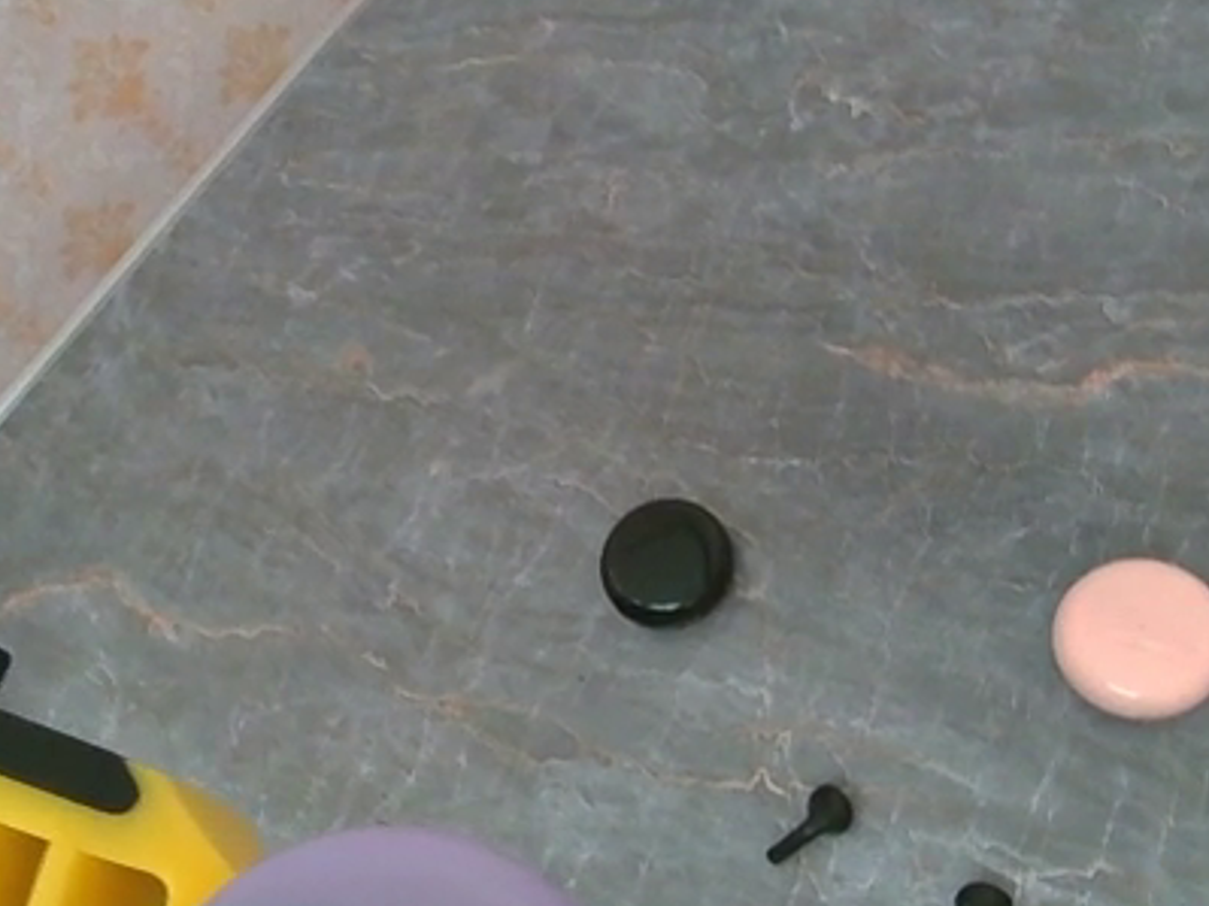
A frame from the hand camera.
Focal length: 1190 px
Within the frame, could more equal-width items be lined up side by side to the right of the black buds than to its left?
[A] yes
[B] no

[B]

If this photo were cropped to just its right half, would most of the pink case near (1137, 640) survive the crop?
[A] no
[B] yes

[B]

After a quarter turn to the right, which edge would the black buds be closer to, the top or bottom?
[A] bottom
[B] top

[A]

If I flick the pink case near (1137, 640) sideways toward whichever left-or-right border of the image is closest, does it go right or left?
[A] left
[B] right

[B]

